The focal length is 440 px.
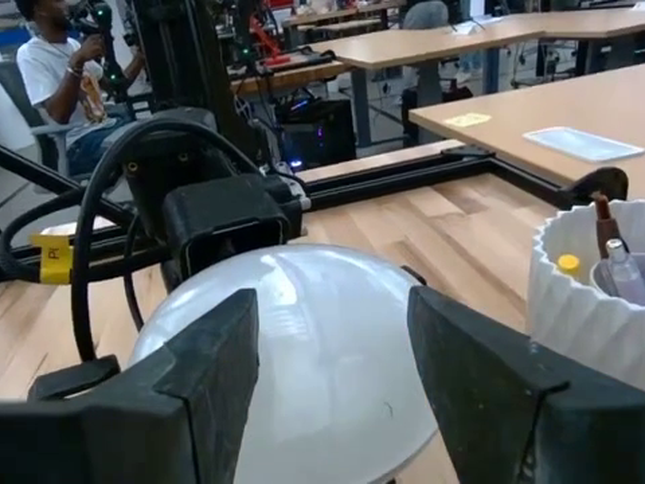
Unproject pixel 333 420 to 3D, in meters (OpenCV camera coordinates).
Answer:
(0.003, 0.046, 0.113)

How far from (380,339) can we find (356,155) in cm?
301.9

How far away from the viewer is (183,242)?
168mm

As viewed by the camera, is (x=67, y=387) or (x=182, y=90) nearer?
(x=67, y=387)

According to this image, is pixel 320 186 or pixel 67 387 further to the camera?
pixel 320 186

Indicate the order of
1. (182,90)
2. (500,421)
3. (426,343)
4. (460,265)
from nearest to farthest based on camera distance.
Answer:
(500,421), (426,343), (182,90), (460,265)

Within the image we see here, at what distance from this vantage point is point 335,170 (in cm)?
75.3

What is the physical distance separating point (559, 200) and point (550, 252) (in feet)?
1.022

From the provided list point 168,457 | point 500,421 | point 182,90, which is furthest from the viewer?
point 182,90

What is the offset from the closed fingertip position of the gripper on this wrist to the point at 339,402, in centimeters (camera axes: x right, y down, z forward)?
(0.1, 2.4, 0.6)

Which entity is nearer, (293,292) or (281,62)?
(293,292)

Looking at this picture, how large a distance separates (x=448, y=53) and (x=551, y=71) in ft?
7.638

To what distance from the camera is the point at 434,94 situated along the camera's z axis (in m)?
2.143

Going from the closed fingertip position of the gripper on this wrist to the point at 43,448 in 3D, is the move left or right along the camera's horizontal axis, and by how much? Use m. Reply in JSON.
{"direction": "left", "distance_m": 0.026}

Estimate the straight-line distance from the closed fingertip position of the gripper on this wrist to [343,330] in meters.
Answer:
0.018

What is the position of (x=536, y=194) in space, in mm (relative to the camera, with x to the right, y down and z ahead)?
(269, -60, 562)

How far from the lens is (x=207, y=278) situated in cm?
13.8

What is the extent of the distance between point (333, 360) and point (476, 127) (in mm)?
862

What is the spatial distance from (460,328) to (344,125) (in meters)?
2.697

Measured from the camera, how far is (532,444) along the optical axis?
0.063 meters

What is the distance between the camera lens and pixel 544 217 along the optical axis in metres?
0.517

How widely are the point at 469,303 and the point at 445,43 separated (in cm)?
203.0

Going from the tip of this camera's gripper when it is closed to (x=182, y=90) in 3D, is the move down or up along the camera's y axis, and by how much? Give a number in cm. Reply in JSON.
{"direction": "up", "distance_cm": 12.6}

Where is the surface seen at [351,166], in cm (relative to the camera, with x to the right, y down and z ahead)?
(4.9, -13.3, 76.9)

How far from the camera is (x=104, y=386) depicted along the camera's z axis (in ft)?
0.198

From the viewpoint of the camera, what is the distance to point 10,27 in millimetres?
4317

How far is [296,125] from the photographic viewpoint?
244.5cm
